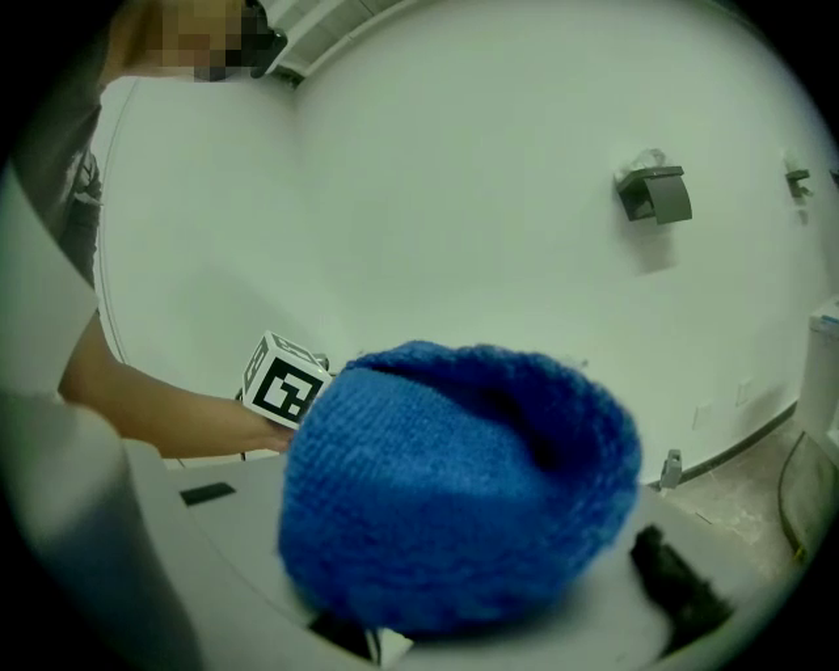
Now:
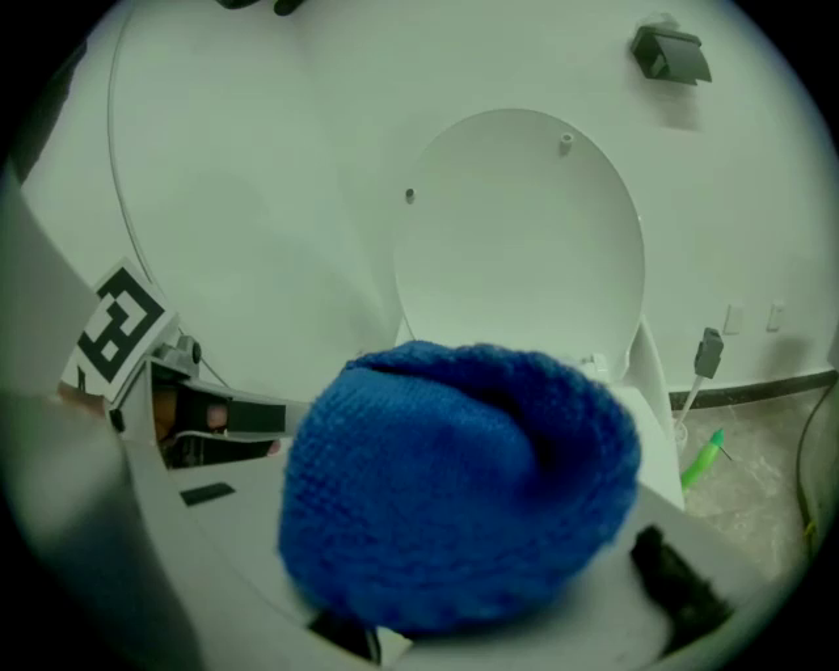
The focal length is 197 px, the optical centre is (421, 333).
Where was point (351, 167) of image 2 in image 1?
[350, 307]
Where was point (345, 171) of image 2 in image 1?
[344, 309]
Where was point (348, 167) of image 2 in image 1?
[346, 306]
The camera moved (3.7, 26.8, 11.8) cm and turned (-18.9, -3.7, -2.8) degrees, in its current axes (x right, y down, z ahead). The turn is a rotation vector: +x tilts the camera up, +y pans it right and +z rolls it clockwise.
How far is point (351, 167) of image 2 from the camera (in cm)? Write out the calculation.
Match in image 1: (350, 307)
Lens distortion: too large to triangulate
Depth by eye ≈ 60.1 cm
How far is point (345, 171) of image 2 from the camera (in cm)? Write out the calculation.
Match in image 1: (344, 309)
Lens distortion: too large to triangulate
Depth by eye ≈ 62.1 cm
